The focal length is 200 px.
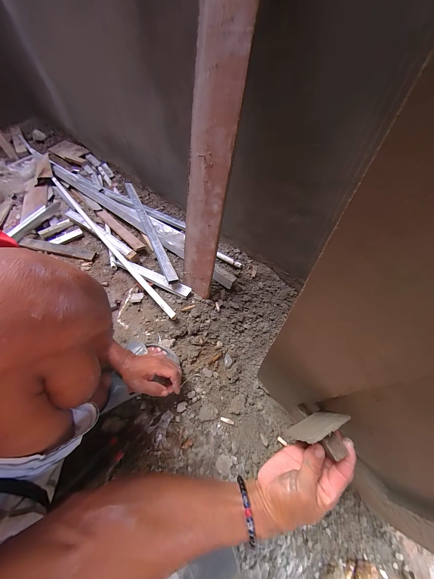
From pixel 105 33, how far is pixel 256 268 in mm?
763

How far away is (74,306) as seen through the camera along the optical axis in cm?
15.3

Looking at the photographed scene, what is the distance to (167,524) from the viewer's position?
229mm

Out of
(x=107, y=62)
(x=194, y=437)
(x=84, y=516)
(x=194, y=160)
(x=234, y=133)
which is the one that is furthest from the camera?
(x=107, y=62)

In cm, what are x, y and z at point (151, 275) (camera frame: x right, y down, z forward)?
(-19.8, -4.1, 59.9)

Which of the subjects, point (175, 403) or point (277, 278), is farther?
point (277, 278)

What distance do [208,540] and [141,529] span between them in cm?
7.8

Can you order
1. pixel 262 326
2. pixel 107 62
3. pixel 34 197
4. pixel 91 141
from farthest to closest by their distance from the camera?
pixel 91 141
pixel 34 197
pixel 107 62
pixel 262 326

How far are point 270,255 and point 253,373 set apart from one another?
0.327m

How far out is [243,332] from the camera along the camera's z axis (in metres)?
0.553

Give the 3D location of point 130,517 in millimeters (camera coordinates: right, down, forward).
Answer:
(-98, 259, 226)

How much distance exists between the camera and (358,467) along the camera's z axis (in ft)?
1.119

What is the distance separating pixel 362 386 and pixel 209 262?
1.192 feet

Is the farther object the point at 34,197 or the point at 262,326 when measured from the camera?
the point at 34,197

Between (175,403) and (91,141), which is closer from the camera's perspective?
(175,403)

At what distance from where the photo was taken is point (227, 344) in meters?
0.532

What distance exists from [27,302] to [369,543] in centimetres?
66.2

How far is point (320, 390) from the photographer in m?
0.263

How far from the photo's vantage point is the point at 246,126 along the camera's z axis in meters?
0.396

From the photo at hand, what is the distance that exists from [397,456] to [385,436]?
3.2 cm

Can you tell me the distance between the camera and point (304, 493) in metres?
0.236

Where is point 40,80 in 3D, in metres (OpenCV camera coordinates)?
(-0.916, -1.084, 1.032)

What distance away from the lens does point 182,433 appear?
41.3 centimetres
